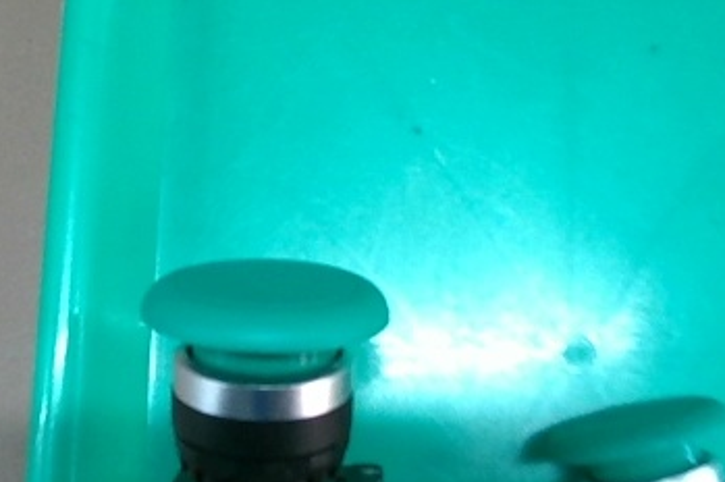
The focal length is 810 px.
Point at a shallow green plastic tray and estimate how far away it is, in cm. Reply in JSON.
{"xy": [593, 50], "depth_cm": 21.1}
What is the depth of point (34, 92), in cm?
21.9
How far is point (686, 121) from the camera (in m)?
0.207
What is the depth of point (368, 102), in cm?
21.2
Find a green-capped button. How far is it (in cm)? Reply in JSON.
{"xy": [634, 443], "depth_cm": 16.7}
